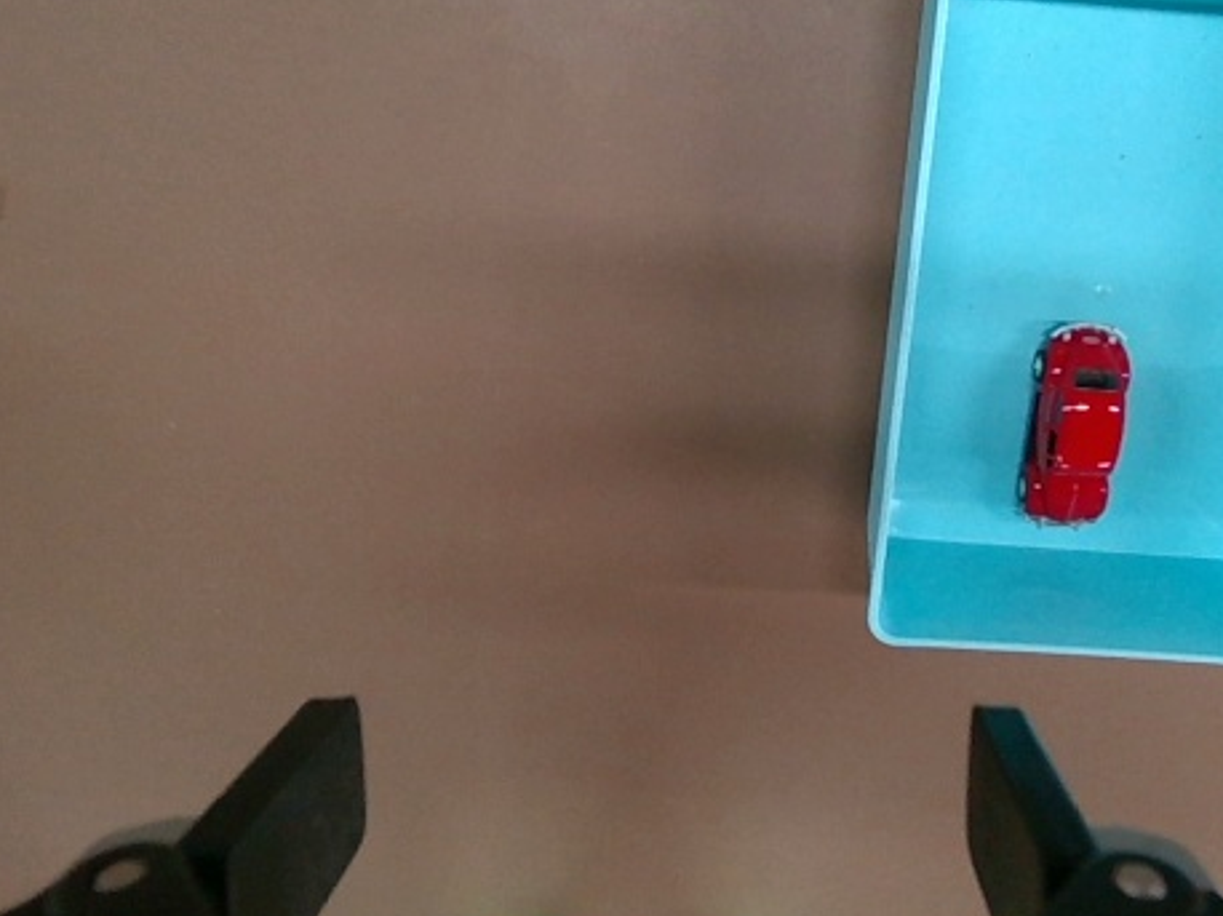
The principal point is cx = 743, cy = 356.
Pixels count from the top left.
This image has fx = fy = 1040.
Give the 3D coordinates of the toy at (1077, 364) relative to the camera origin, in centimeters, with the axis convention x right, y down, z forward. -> 17.0, 0.4, 52.5
